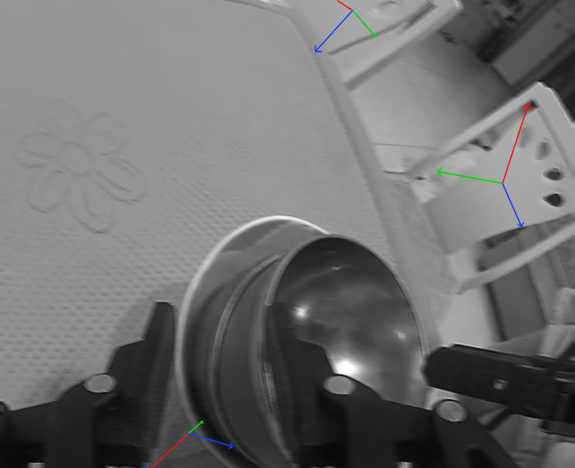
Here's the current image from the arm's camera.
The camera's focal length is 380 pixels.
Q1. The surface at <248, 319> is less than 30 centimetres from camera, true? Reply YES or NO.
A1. YES

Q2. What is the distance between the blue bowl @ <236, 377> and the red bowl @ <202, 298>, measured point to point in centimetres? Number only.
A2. 3.8

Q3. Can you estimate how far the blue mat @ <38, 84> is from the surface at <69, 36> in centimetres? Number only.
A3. 6.4

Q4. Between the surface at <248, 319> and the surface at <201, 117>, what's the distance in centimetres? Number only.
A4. 20.4

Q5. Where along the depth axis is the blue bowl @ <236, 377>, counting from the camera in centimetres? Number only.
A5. 12.5

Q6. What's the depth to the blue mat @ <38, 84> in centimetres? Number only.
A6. 21.7

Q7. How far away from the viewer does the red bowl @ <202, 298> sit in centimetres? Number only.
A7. 14.8

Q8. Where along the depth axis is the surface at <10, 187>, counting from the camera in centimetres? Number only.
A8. 18.4

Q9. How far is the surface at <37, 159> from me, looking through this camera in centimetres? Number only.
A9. 20.0

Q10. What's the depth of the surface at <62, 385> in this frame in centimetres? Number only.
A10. 16.3

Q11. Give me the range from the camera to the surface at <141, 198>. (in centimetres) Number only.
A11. 23.2

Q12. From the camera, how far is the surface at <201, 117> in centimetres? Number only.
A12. 28.3

